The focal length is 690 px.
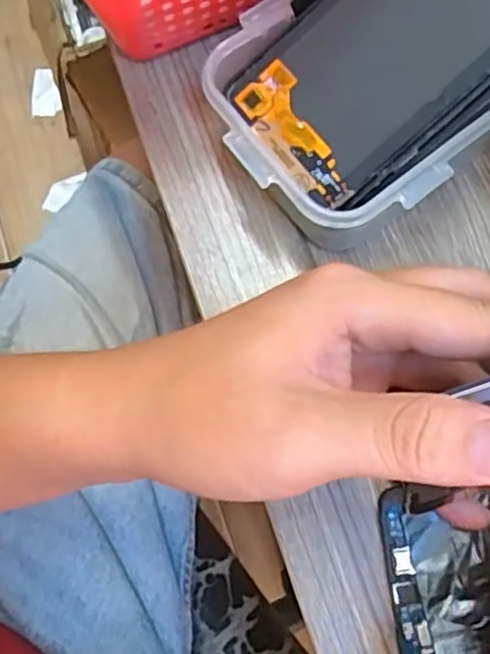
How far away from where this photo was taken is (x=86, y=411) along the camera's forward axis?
0.24 m

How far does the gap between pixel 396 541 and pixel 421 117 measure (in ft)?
0.52

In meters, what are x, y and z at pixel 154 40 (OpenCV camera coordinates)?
(-0.041, -0.130, 0.309)

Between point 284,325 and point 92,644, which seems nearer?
point 284,325

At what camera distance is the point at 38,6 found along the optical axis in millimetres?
891

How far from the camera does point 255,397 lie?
0.675 feet

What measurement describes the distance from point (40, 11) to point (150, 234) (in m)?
0.55

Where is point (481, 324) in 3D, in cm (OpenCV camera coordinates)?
(7.5, -0.1, 21.3)

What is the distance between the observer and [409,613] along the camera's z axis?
0.849ft

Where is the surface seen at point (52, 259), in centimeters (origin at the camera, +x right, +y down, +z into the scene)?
(-13.4, -4.9, 49.8)

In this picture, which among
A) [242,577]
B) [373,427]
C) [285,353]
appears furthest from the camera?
[242,577]

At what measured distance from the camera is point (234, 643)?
52.8cm

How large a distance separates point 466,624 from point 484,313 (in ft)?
0.39

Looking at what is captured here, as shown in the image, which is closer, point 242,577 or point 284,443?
point 284,443

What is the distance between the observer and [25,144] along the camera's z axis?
1.18 metres

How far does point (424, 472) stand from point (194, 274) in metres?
0.15

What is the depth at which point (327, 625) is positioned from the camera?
0.27m

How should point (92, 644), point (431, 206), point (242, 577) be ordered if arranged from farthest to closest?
1. point (242, 577)
2. point (92, 644)
3. point (431, 206)

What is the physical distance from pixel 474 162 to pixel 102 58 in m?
0.65

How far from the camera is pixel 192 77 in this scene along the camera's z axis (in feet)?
1.07

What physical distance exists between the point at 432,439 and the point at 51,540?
1.009 ft

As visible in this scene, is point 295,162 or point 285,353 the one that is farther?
point 295,162

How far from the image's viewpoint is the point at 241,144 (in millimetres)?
264
